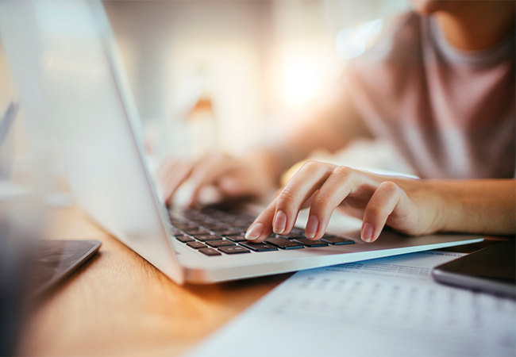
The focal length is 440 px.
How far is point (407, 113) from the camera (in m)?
0.684
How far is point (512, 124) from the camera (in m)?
0.549
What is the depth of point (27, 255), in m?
0.243
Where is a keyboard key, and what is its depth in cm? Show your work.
Position in the image: (284, 243)
Edge pixels: (265, 240), (303, 246)
Apparent size = √((303 - 265)² + (246 - 240)²) = 38 px
Real size ≈ 2.5 cm
Depth = focal length · real size / apparent size = 440 · 2.5 / 38 = 28.9 cm
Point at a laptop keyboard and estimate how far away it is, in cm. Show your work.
Position in the image: (232, 233)
Edge pixels: (171, 224), (352, 243)
Apparent size = √((352 - 171)² + (243 - 224)²) = 182 px
Real size ≈ 13.8 cm
Depth = focal length · real size / apparent size = 440 · 13.8 / 182 = 33.4 cm
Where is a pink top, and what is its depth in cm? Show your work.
Position in the image: (440, 101)
Edge pixels: (367, 52), (514, 154)
Apparent size = √((514 - 367)² + (154 - 52)²) = 179 px
Real size ≈ 26.2 cm
Depth = focal length · real size / apparent size = 440 · 26.2 / 179 = 64.4 cm
